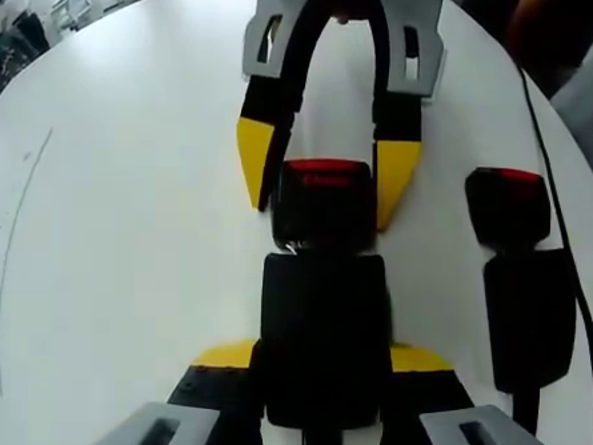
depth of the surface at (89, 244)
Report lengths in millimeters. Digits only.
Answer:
159
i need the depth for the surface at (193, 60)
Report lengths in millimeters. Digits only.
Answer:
237
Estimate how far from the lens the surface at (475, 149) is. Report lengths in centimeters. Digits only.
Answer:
16.9
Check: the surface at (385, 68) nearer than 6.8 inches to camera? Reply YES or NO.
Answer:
YES
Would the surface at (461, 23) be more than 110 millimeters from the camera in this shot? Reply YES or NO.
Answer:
YES
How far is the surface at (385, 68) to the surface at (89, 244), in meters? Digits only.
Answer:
0.212
